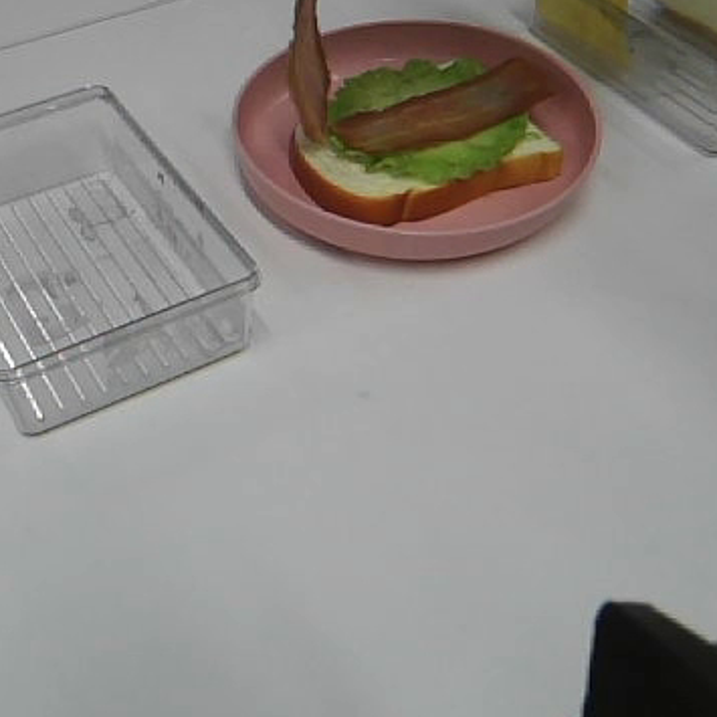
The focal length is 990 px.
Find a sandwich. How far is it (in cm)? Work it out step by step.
Pixel: (411, 140)
Endpoints: (290, 82), (544, 180)
Size in the image = √((544 - 290)² + (180 - 82)²) = 272 px
Actual size ≈ 15.3 cm
Depth = focal length · actual size / size in the image = 990 · 15.3 / 272 = 55.7 cm
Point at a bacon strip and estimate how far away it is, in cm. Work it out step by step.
Pixel: (501, 93)
Endpoints: (350, 146), (546, 77)
Size in the image = √((546 - 350)² + (146 - 77)²) = 208 px
Actual size ≈ 12.5 cm
Depth = focal length · actual size / size in the image = 990 · 12.5 / 208 = 59.5 cm
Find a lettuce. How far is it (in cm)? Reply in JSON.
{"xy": [370, 89], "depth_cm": 59.7}
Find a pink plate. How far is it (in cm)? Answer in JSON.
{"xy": [501, 219], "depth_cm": 54.9}
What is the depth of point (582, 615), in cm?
39.7
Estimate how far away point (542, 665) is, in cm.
38.4
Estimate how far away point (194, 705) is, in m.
0.377
